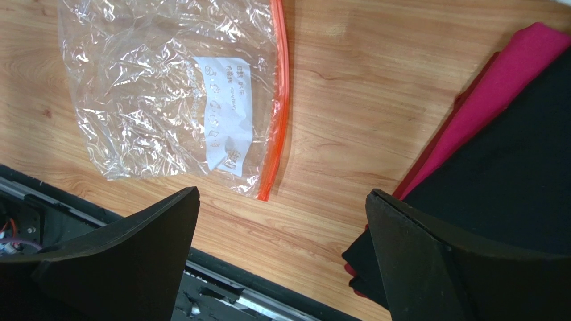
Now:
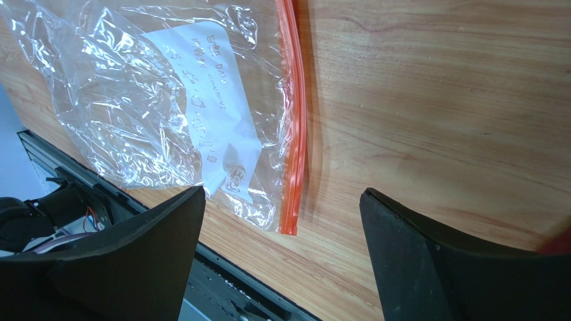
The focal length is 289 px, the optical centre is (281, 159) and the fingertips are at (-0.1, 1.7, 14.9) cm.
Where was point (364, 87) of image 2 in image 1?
[320, 106]
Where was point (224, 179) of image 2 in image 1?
[223, 158]
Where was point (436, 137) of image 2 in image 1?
[354, 132]
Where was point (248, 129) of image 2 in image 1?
[248, 125]
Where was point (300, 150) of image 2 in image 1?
[278, 143]
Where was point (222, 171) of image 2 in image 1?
[223, 152]
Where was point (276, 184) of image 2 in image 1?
[260, 165]
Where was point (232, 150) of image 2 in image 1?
[230, 141]
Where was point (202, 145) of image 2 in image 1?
[210, 134]
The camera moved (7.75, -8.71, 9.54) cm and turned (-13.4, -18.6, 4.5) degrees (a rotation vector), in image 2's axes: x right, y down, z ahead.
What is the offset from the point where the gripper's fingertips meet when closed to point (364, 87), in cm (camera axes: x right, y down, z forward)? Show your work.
Match in image 1: (320, 106)
Lens distortion: small
Without the rotation = (320, 106) rotated by (13.4, 18.6, -4.5) degrees = (424, 13)
Parallax in y = 13 - 87 = -74 px
Pixels from centre = 13 - 159 = -146 px
Depth = (focal length * move down - pixels from centre * move ahead) / parallax = (289 * (-8.71) - (-146) * 9.54) / (-74) = (-2517.19 - (-1392.84)) / (-74) = -1124.35 / (-74) = 15.2 cm
Right of the camera = (x - centre x) * depth / focal length = (364 - 281) * 15.2 / 289 = 4.4 cm
Down from the camera = (y - centre y) * depth / focal length = (87 - 159) * 15.2 / 289 = -3.8 cm
From the fingertips = (right, down, depth) - fingertips = (4.4, -3.8, 15.2) - (-0.1, 1.7, 14.9) = (4.5, -5.5, 0.3) cm
Is that point where the fingertips would close? no
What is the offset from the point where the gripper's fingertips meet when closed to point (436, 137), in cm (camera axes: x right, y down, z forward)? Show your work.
Match in image 1: (354, 132)
Lens distortion: small
Without the rotation = (354, 132) rotated by (13.4, 18.6, -4.5) degrees = (470, 39)
Parallax in y = 39 - 137 = -98 px
Pixels from centre = 39 - 159 = -120 px
Depth = (focal length * move down - pixels from centre * move ahead) / parallax = (289 * (-8.71) - (-120) * 9.54) / (-98) = (-2517.19 - (-1144.8)) / (-98) = -1372.39 / (-98) = 14.0 cm
Right of the camera = (x - centre x) * depth / focal length = (436 - 281) * 14.0 / 289 = 7.5 cm
Down from the camera = (y - centre y) * depth / focal length = (137 - 159) * 14.0 / 289 = -1.1 cm
From the fingertips = (right, down, depth) - fingertips = (7.5, -1.1, 14.0) - (-0.1, 1.7, 14.9) = (7.6, -2.8, -0.9) cm
Is that point where the fingertips would close? no
